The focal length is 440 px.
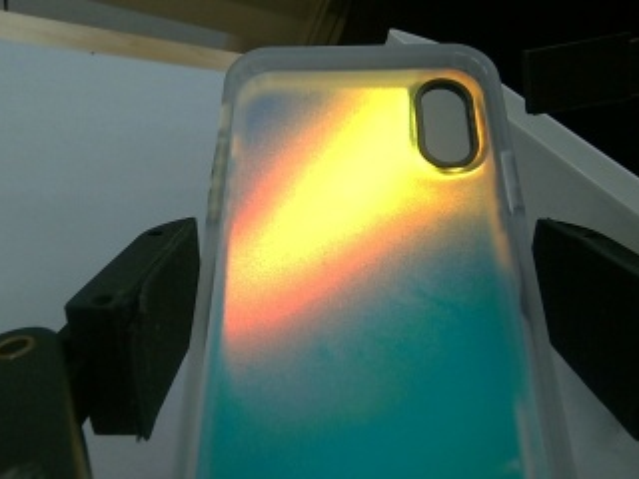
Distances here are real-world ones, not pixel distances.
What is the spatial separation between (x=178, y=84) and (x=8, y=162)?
161 mm

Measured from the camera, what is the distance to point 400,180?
0.091 metres

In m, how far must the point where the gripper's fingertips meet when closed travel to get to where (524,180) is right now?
0.204

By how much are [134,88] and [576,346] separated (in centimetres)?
31.3

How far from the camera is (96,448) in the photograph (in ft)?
0.438

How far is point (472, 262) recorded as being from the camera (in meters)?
0.082

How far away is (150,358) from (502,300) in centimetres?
6.4

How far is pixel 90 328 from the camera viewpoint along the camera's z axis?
0.065m

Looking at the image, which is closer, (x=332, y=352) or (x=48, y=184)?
(x=332, y=352)

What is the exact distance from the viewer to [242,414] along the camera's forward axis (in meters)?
0.079

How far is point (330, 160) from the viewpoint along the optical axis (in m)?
0.094

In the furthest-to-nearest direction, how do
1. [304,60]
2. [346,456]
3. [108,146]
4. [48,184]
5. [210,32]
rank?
1. [210,32]
2. [108,146]
3. [48,184]
4. [304,60]
5. [346,456]

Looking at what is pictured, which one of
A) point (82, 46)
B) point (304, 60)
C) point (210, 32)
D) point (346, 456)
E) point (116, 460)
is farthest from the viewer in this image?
point (210, 32)

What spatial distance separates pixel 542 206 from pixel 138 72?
29.9 cm

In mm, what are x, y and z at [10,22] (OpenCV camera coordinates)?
(-247, -174, 345)

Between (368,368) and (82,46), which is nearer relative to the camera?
(368,368)

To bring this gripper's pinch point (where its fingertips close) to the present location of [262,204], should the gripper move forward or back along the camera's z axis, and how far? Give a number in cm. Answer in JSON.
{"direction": "back", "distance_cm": 2.1}

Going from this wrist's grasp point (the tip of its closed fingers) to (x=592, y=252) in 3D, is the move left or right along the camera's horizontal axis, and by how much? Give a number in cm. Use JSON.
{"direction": "right", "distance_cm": 4.0}

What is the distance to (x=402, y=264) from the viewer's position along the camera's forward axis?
0.274 ft

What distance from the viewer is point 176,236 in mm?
87

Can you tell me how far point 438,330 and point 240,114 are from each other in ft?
0.205

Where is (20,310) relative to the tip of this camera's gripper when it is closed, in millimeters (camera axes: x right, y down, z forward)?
(-118, 24, 44)

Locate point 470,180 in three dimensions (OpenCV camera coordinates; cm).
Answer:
(3.1, -1.2, 8.9)

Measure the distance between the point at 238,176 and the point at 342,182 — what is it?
0.022 metres

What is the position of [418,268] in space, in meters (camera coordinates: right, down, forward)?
(0.019, 0.006, 0.083)

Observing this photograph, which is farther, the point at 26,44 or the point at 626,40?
the point at 26,44

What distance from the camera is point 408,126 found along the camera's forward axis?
9.6cm
